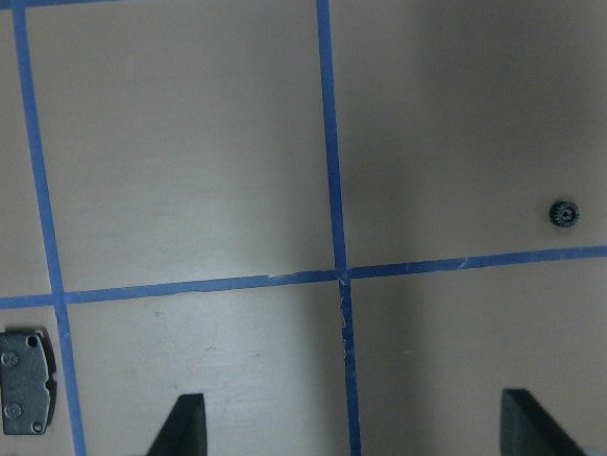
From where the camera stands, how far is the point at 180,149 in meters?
0.402

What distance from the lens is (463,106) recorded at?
398mm

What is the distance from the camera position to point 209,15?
38.5 cm

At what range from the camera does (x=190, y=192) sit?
40.7 centimetres

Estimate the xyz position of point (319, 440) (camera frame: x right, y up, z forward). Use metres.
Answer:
(0.015, -0.192, 0.441)

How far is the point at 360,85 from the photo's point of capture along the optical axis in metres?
0.394

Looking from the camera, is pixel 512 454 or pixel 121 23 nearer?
pixel 512 454

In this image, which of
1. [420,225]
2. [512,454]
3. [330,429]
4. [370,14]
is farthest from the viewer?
[330,429]

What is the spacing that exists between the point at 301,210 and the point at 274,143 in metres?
0.060

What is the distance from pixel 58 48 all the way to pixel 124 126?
77 millimetres

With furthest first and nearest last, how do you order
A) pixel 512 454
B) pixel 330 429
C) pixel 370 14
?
1. pixel 330 429
2. pixel 370 14
3. pixel 512 454

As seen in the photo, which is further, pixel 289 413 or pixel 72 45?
pixel 289 413

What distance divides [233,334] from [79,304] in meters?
0.132

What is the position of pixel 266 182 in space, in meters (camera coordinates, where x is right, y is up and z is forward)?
(-0.031, 0.038, 0.407)

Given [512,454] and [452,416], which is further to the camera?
[452,416]

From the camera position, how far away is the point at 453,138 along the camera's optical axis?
15.81 inches

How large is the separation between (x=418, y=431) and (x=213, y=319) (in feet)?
0.694

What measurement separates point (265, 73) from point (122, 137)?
127 mm

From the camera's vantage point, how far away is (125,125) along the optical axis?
1.307 feet

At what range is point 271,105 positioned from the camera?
397 mm

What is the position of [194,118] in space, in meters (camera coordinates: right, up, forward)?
(-0.088, 0.089, 0.398)

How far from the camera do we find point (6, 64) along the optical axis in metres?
0.390

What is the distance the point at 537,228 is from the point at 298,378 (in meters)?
0.245
